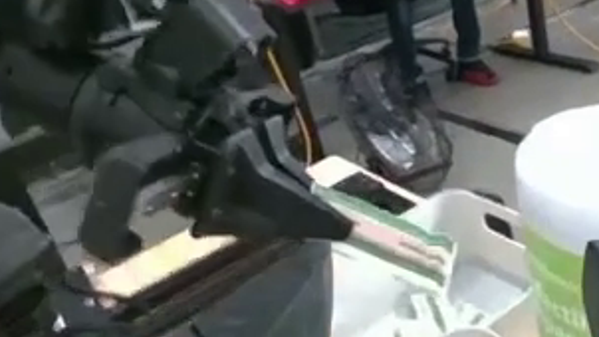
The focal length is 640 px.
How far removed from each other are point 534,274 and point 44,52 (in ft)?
0.930

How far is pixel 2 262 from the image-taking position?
0.566m

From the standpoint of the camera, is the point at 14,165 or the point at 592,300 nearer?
the point at 592,300

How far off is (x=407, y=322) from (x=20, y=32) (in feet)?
1.196

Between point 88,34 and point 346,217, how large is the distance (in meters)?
0.160

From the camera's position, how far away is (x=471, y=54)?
3228 mm

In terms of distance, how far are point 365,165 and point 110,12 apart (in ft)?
6.175

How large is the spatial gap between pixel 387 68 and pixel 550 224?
2231mm

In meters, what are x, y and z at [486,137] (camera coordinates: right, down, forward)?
(0.797, -0.130, 2.642)

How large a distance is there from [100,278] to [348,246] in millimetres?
511

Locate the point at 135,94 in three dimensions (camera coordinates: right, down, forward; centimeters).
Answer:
(-8.2, -3.8, 34.6)

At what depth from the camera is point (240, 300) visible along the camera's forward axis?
0.083 metres

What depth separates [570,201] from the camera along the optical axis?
285 mm

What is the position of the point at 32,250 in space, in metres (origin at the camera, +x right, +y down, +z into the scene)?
(-0.219, 0.069, 0.582)

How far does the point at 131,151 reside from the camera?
284 mm

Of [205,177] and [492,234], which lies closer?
[205,177]

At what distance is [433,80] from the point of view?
3395mm

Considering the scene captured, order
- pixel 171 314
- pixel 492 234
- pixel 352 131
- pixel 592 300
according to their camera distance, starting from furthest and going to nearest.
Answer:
pixel 352 131
pixel 171 314
pixel 492 234
pixel 592 300

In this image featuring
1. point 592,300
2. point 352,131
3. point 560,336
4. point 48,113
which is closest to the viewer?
point 592,300

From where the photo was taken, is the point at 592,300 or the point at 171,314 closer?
the point at 592,300

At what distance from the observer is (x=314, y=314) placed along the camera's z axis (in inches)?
3.59

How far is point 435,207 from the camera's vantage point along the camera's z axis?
1.869 feet

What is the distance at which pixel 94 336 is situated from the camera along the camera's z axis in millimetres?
633
